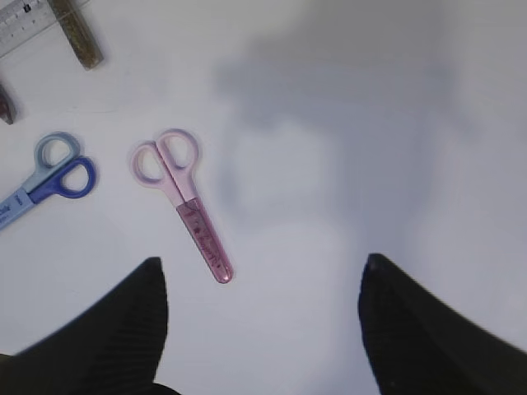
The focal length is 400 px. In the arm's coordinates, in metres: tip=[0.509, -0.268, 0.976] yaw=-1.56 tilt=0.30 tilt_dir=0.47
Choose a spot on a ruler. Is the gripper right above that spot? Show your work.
Ruler: at (25, 18)
Going straight down, the gripper lands at: (289, 177)
Gap right in the image ≈ -0.204 m
Gap up in the image ≈ 0.117 m
Image right, in the arm's axes = (cos(yaw), sin(yaw)) = (cos(-1.56), sin(-1.56)) = (0.011, -1.000)
Image up, in the arm's axes = (-sin(yaw), cos(yaw)) = (1.000, 0.011)
Move = gap right × image right + gap up × image up = -0.204 × (0.011, -1.000) + 0.117 × (1.000, 0.011) = (0.115, 0.205) m
Goal = tip + move = (0.509, -0.268) + (0.115, 0.205) = (0.624, -0.063) m
Length of the move = √(0.115² + 0.205²) = 0.235 m
Lined up (within 0.02 m)? 0.235 ≥ 0.02, so no
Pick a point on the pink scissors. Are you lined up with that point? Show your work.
Pink scissors: at (176, 183)
Going straight down, the gripper lands at: (289, 177)
Gap right in the image ≈ -0.086 m
Gap up in the image ≈ -0.006 m
Image right, in the arm's axes = (cos(yaw), sin(yaw)) = (cos(-1.56), sin(-1.56)) = (0.011, -1.000)
Image up, in the arm's axes = (-sin(yaw), cos(yaw)) = (1.000, 0.011)
Move = gap right × image right + gap up × image up = -0.086 × (0.011, -1.000) + (-0.006) × (1.000, 0.011) = (-0.007, 0.086) m
Goal = tip + move = (0.509, -0.268) + (-0.007, 0.086) = (0.502, -0.182) m
Length of the move = √((-0.007)² + 0.086²) = 0.086 m
Lined up (within 0.02 m)? 0.086 ≥ 0.02, so no
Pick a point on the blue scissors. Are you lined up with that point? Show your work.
Blue scissors: at (44, 183)
Going straight down, the gripper lands at: (289, 177)
Gap right in the image ≈ -0.190 m
Gap up in the image ≈ -0.008 m
Image right, in the arm's axes = (cos(yaw), sin(yaw)) = (cos(-1.56), sin(-1.56)) = (0.011, -1.000)
Image up, in the arm's axes = (-sin(yaw), cos(yaw)) = (1.000, 0.011)
Move = gap right × image right + gap up × image up = -0.190 × (0.011, -1.000) + (-0.008) × (1.000, 0.011) = (-0.010, 0.190) m
Goal = tip + move = (0.509, -0.268) + (-0.010, 0.190) = (0.499, -0.078) m
Length of the move = √((-0.010)² + 0.190²) = 0.190 m
Lined up (within 0.02 m)? 0.190 ≥ 0.02, so no
